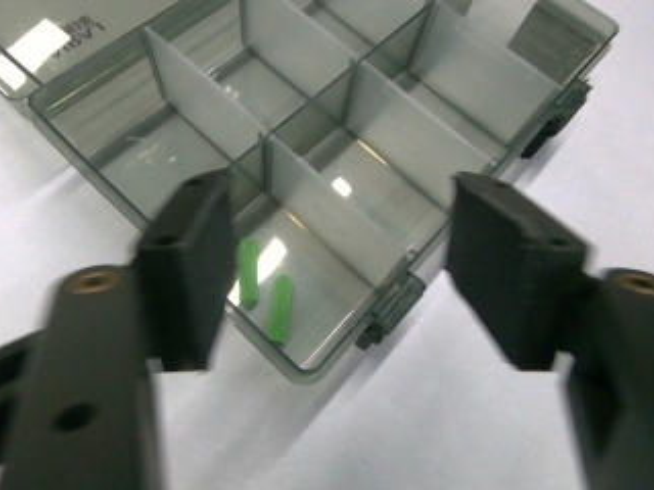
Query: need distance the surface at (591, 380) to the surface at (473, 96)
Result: roughly 16.2 cm
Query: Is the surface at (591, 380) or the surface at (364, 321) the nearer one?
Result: the surface at (591, 380)
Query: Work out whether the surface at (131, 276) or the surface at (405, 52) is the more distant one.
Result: the surface at (405, 52)
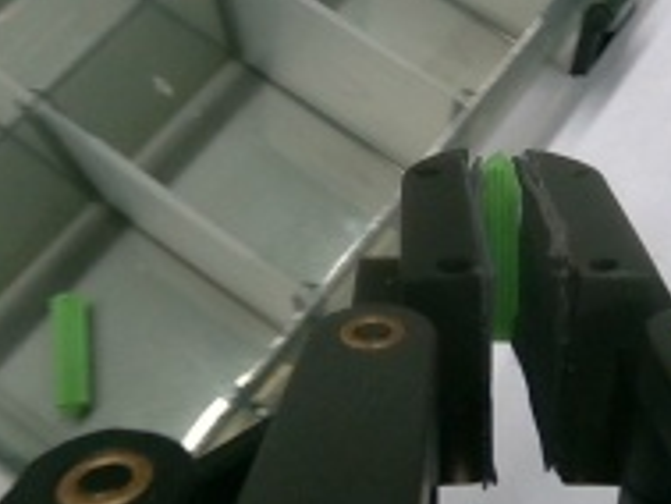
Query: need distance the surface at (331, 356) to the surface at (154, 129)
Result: roughly 12.4 cm
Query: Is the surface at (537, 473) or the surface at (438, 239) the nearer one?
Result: the surface at (438, 239)
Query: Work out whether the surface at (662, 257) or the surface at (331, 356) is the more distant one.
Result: the surface at (662, 257)
